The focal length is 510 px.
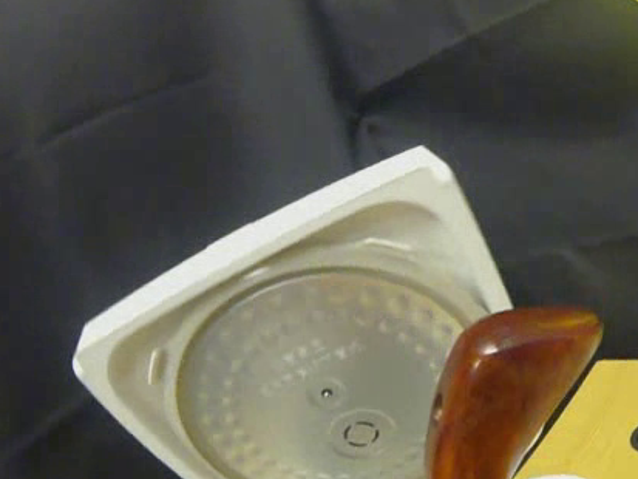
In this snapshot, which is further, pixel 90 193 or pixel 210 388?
pixel 90 193

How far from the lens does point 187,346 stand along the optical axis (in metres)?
0.253

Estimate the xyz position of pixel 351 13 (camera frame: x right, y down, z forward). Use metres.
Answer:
(0.033, -0.495, 0.878)

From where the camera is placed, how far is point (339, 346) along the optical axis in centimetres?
26.0

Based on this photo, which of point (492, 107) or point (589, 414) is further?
point (492, 107)

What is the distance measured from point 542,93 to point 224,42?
59.3 cm

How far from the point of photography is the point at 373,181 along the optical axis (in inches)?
9.37

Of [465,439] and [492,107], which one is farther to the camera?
[492,107]

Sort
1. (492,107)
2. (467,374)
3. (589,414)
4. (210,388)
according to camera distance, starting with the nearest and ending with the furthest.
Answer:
(467,374) < (210,388) < (589,414) < (492,107)

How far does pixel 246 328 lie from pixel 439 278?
10.5 cm

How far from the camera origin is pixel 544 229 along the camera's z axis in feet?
2.348

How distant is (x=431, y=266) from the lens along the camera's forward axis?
0.825 ft

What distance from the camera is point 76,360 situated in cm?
24.0

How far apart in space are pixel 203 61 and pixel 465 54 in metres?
0.475

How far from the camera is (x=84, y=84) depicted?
2.571 feet

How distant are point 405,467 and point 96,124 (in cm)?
79.8

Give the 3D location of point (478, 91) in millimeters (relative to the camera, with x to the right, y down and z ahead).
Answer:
(237, -269, 732)

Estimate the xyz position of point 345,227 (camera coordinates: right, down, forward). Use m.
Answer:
(0.013, -0.006, 0.244)

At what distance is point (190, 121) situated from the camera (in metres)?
0.864

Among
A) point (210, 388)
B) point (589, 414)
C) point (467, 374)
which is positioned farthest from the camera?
point (589, 414)

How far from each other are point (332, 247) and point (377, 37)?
2.445 ft

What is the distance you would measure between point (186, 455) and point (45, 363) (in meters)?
0.734

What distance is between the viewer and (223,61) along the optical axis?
34.81 inches
